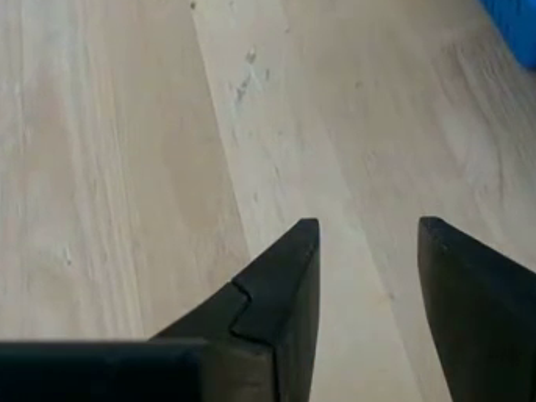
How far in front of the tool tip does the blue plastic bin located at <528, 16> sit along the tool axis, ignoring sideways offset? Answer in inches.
around 3.8 in
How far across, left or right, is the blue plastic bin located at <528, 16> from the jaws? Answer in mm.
68 mm right
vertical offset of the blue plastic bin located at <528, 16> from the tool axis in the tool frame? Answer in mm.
37 mm up
